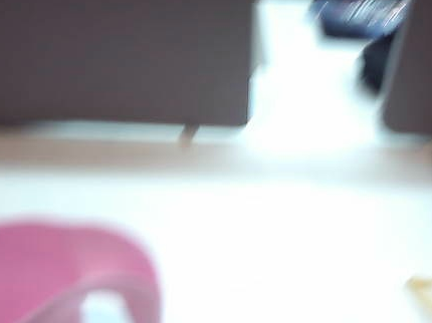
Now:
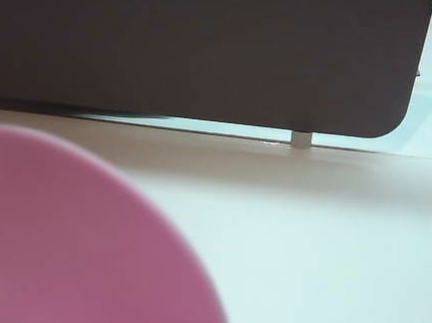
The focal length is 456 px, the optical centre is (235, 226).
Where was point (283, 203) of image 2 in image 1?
[182, 179]
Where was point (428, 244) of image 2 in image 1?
[267, 197]
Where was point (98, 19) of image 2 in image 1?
[35, 60]
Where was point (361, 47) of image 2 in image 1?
[219, 74]
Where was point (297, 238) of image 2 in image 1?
[191, 202]
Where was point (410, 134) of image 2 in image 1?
[264, 118]
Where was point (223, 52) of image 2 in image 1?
[129, 79]
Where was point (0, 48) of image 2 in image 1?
out of view
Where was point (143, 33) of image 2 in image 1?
[69, 68]
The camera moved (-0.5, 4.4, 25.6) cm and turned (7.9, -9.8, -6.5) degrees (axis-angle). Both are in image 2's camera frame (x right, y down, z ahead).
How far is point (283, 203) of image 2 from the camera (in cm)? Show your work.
Match in image 1: (182, 179)
Lens distortion: small
With the camera's turn undone = (182, 179) rotated by (-7.9, 9.8, 6.5) degrees = (262, 241)
Disparity in y = 241 − 203 = 38 px
Pixels from centre = 241 − 226 = 15 px
Depth = (focal length × move down − pixels from centre × move ahead) ÷ disparity = (456 × 4.4 − 15 × 25.6) ÷ 38 = (2006.4 − 384) ÷ 38 = 1622.4 ÷ 38 = 42.7 cm
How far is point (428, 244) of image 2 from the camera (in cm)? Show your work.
Match in image 1: (267, 197)
Lens distortion: small
With the camera's turn undone = (267, 197) rotated by (-7.9, 9.8, 6.5) degrees = (347, 269)
Disparity in x = 347 − 428 = -81 px
Pixels from centre = 347 − 235 = 112 px
Depth = (focal length × move right − pixels from centre × move ahead) ÷ disparity = (456 × (-0.5) − 112 × 25.6) ÷ (-81) = (-228 − 2867.2) ÷ (-81) = -3095.2 ÷ (-81) = 38.2 cm
